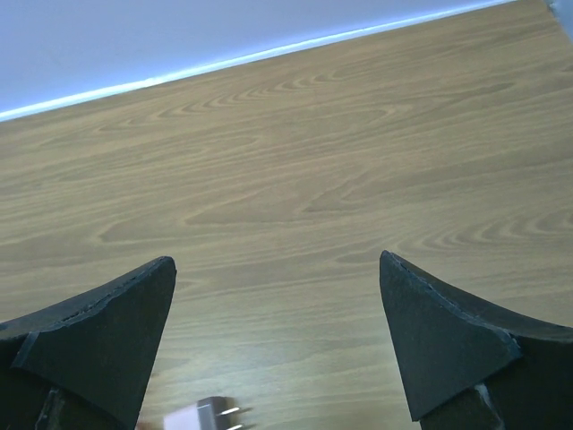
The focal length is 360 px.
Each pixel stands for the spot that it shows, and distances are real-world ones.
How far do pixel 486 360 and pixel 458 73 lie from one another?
412mm

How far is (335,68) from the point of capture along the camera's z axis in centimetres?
44.5

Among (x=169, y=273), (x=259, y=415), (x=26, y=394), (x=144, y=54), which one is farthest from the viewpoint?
(x=144, y=54)

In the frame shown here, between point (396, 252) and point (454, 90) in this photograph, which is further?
point (454, 90)

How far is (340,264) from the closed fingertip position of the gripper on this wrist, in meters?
0.19

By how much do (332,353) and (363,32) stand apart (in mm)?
401

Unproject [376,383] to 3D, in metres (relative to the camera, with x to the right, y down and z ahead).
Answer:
(0.069, 0.131, 0.276)

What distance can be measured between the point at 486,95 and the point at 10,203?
0.60 meters

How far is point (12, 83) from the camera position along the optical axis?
52.0cm

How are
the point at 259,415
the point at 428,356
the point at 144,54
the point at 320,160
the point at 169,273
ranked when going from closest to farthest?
the point at 428,356 → the point at 169,273 → the point at 259,415 → the point at 320,160 → the point at 144,54

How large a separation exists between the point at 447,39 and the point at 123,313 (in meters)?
0.47

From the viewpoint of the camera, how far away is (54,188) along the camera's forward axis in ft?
1.50

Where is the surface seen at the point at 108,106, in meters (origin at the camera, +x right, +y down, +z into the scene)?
(-0.261, -0.162, 0.511)

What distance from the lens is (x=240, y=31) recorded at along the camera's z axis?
1.543 feet

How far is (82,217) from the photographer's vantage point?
42.4cm

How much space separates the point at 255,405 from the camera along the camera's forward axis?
0.945 ft

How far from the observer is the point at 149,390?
31.2 centimetres

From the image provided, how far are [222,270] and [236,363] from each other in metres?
0.09

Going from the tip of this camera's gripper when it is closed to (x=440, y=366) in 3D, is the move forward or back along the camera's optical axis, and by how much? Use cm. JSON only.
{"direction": "back", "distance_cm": 5.9}

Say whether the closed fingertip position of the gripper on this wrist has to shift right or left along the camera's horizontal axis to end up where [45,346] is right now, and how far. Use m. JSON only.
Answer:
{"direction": "left", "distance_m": 0.045}

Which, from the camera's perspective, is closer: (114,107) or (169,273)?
(169,273)

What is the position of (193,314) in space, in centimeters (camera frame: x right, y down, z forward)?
(-9.0, 9.3, 33.6)

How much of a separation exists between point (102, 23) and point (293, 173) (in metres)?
0.32

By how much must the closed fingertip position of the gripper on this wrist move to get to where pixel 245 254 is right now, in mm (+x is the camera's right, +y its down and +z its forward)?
(-37, 18, 203)

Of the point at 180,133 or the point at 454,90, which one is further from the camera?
the point at 180,133

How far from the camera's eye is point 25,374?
0.07 meters

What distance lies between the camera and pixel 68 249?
406 millimetres
